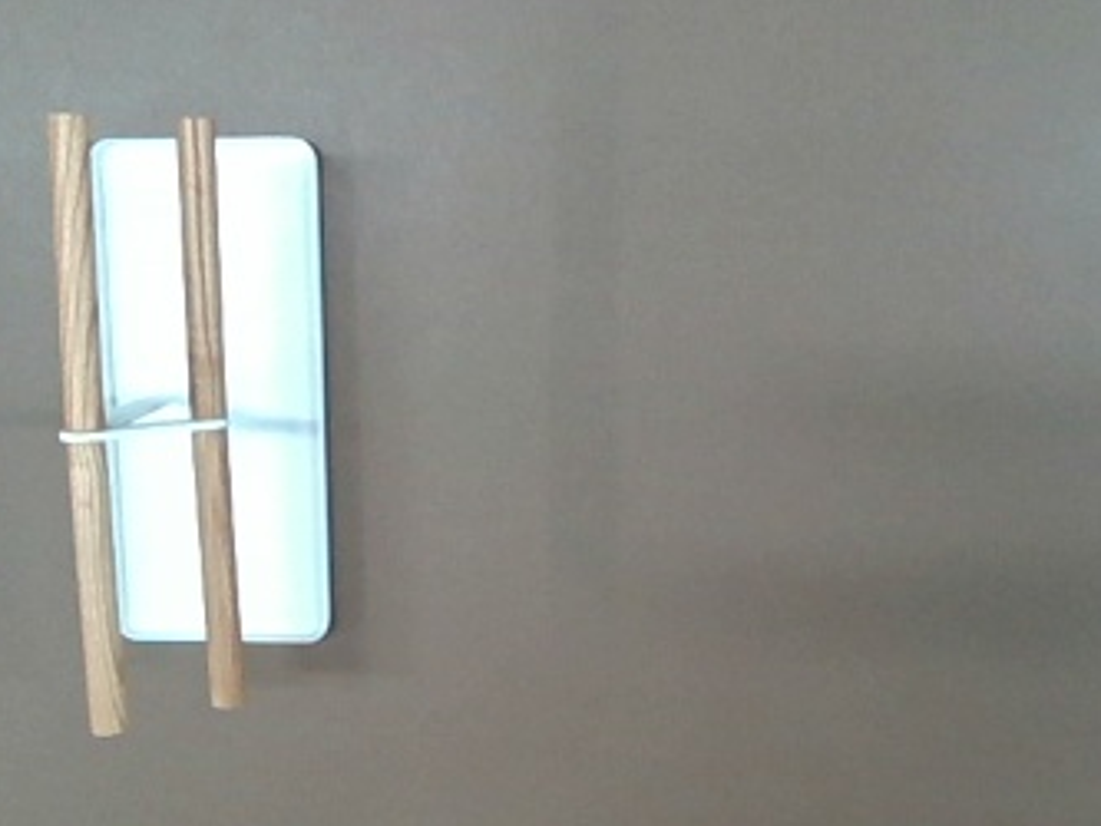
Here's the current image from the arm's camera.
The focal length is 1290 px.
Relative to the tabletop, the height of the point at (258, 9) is 0.0 centimetres.
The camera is 60.1 centimetres above the tabletop.
